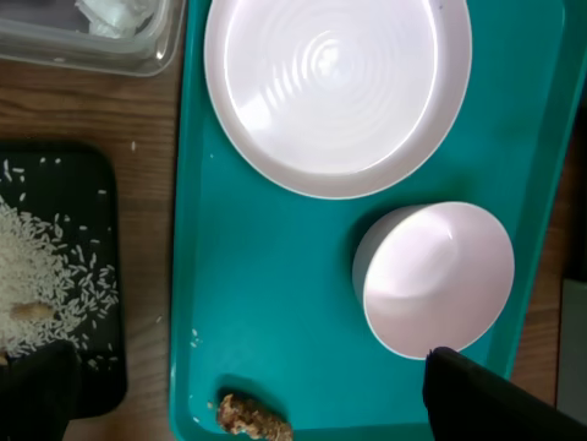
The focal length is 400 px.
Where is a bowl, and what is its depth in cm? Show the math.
Location: (435, 263)
Endpoints: (357, 295), (513, 260)
Span in the image = sqrt((513 - 357)^2 + (295 - 260)^2) = 160 px
Physical span ≈ 12.4 cm
Distance from the camera = focal length * physical span / span in the image = 400 * 12.4 / 160 = 31.0 cm
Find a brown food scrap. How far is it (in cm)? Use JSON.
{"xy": [27, 311], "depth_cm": 27.9}
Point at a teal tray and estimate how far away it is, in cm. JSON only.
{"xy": [289, 348], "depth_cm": 32.6}
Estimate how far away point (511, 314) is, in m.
0.35
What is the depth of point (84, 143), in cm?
26.6
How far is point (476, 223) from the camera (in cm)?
30.7
